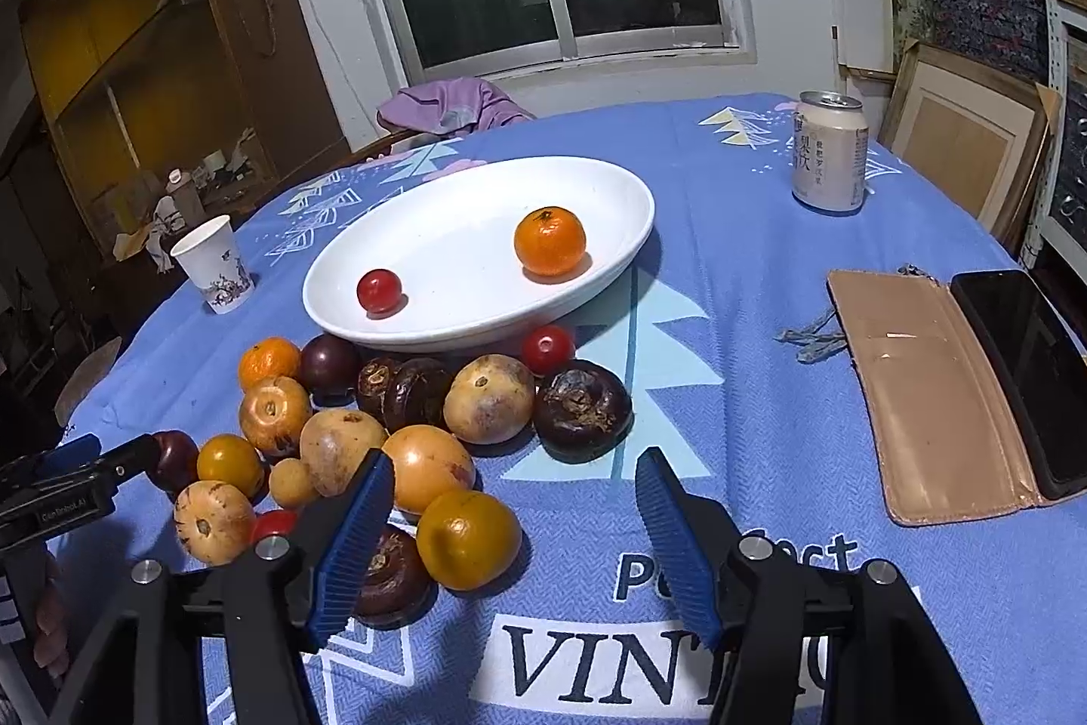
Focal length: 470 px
Question: Which is the more compact object in reality, the drink can at pixel <829, 152> or the cherry tomato at pixel <379, 291>?
Answer: the cherry tomato

Question: Which side of the image would the drink can at pixel <829, 152> move toward on its way to the cherry tomato at pixel <379, 291>, the left or the right?
Answer: left

Question: Hey, can you tell me whether the white oval plate at pixel <454, 208> is closer to the camera or farther from it than the yellow-orange fruit at pixel <469, 538>?
Answer: farther

Question: With respect to the camera, is the small orange at pixel <550, 241> moved farther or closer when it's brought to the purple cloth at pixel <451, 106>?
Answer: farther

Question: Check this for me: is the small orange at pixel <550, 241> wider than 20 millimetres?
Answer: yes

Question: Moving the paper cup at pixel <213, 265> so it sits at the yellow-orange fruit at pixel <469, 538>: farther from the camera, or closer to the camera?
Answer: closer

